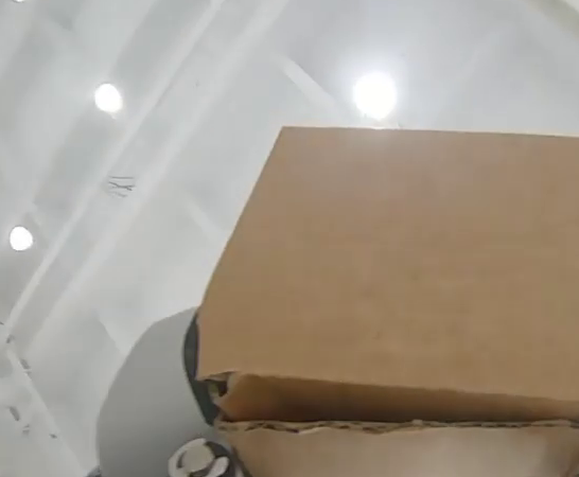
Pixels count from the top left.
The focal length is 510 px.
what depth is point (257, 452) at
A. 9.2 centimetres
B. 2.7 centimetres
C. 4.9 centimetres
A.
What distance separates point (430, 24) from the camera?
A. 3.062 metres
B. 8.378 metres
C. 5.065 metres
C.
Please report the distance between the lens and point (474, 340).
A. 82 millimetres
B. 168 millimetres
A.
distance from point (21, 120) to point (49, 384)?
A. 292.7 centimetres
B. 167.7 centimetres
A.
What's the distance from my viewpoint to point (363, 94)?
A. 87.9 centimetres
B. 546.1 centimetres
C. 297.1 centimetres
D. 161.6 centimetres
B.
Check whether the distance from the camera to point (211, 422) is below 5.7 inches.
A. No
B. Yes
B.
